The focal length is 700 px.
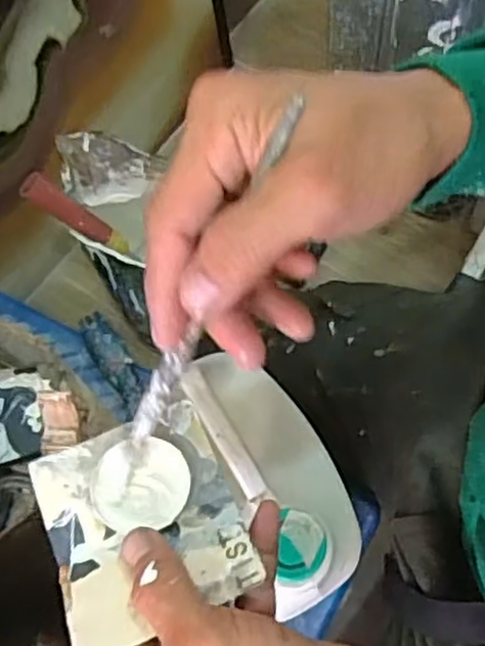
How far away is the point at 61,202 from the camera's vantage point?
69.0 cm

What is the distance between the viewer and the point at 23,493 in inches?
22.72

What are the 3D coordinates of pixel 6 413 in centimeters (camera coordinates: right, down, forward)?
(-19.1, 7.4, 59.5)

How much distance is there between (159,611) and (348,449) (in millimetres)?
385

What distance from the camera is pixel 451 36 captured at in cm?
60.5

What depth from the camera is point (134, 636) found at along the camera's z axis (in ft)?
0.889

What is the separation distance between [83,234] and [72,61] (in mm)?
177

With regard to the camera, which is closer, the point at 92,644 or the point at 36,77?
the point at 92,644

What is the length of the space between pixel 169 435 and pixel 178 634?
0.095m

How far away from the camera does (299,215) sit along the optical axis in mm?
218

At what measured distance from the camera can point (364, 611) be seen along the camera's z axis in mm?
705

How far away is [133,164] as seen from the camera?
0.641 meters

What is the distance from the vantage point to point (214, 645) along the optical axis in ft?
0.771

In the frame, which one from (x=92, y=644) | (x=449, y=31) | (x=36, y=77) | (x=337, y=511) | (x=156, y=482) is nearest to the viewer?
(x=92, y=644)

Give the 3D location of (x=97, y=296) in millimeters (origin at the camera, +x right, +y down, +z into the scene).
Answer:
(-176, -32, 886)

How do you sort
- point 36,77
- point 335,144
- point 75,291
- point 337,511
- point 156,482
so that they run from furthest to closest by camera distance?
point 75,291, point 36,77, point 337,511, point 156,482, point 335,144

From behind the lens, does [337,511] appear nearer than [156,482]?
No

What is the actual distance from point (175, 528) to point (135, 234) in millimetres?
612

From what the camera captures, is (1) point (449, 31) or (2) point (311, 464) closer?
(2) point (311, 464)

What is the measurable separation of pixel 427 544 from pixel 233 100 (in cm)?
37.0

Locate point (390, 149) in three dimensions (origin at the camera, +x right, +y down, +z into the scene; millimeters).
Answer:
(48, -56, 225)

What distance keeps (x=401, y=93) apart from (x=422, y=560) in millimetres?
352

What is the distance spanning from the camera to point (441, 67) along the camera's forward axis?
0.254 meters
